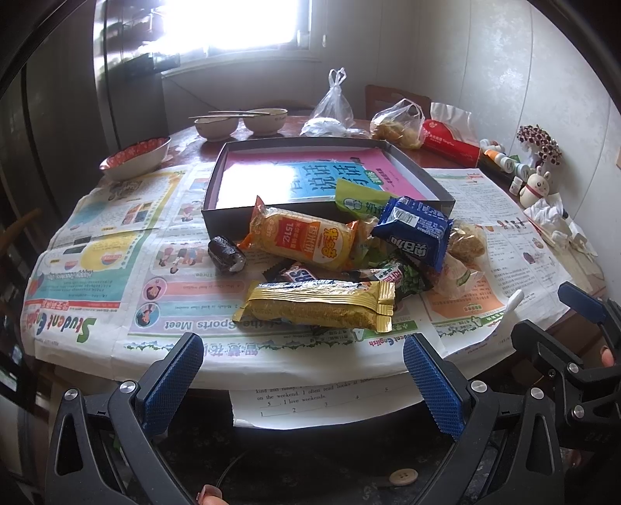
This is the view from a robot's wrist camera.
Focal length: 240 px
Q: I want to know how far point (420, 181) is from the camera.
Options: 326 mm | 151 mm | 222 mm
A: 326 mm
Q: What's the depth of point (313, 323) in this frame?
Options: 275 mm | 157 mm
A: 157 mm
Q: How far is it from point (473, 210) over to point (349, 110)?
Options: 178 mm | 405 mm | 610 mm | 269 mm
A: 405 mm
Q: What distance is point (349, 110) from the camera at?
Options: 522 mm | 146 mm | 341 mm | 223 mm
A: 522 mm
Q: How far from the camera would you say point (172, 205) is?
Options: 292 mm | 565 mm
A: 292 mm
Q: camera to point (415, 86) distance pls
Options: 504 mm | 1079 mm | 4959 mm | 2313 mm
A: 1079 mm
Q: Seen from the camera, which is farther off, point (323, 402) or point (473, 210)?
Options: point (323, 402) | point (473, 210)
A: point (473, 210)
